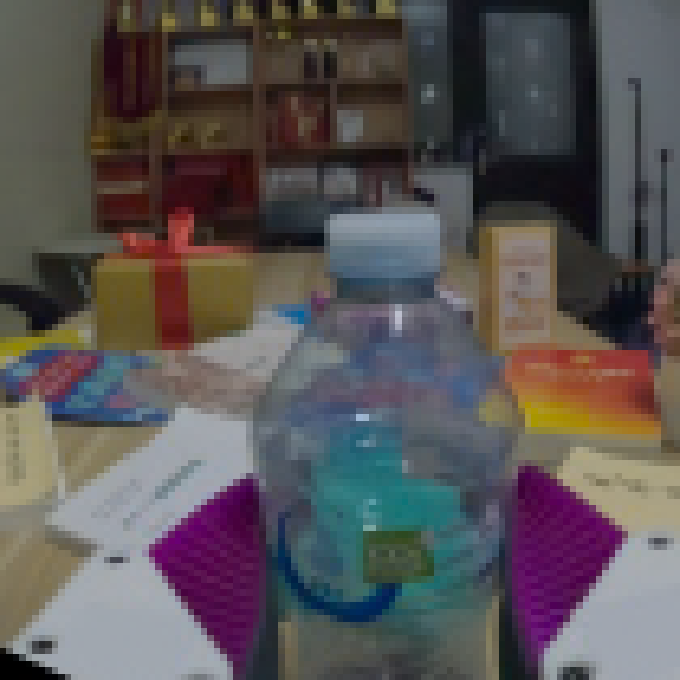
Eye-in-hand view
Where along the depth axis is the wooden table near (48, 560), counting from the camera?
about 0.30 metres
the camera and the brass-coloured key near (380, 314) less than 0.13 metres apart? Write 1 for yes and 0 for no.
no brass-coloured key in this image
